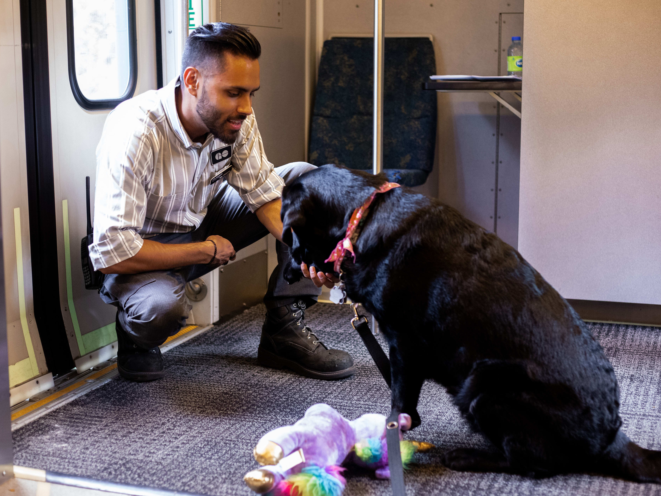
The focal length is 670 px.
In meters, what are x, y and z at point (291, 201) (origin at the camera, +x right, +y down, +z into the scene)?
(-0.10, -0.11, 1.65)

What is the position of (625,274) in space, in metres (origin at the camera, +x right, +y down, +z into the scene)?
(1.24, 0.11, 2.81)

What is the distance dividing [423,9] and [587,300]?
1.81 meters

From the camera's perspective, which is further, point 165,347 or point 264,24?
point 264,24

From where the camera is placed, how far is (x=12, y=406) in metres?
2.02

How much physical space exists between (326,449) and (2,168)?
1.29 m

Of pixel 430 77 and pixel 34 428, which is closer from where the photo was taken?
pixel 34 428

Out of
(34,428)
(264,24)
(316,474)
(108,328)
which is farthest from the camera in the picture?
(264,24)

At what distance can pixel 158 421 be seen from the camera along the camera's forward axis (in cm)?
193

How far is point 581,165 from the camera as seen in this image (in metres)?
2.78

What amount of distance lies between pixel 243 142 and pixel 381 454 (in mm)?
1213

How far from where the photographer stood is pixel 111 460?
5.57 feet

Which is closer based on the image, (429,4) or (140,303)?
(140,303)

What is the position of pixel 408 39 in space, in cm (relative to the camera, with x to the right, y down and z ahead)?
(43, -114, 367)

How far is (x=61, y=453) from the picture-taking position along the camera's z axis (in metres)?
1.74

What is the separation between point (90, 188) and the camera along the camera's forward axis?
2.42m

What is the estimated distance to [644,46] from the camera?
8.66 ft

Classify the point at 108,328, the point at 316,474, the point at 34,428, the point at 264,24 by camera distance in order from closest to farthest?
the point at 316,474 < the point at 34,428 < the point at 108,328 < the point at 264,24

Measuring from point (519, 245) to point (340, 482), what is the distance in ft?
5.74

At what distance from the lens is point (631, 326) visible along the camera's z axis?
9.38 ft

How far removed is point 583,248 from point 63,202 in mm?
2063

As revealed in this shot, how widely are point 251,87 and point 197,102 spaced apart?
0.58 feet

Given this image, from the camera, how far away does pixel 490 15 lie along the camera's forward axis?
3.57 meters
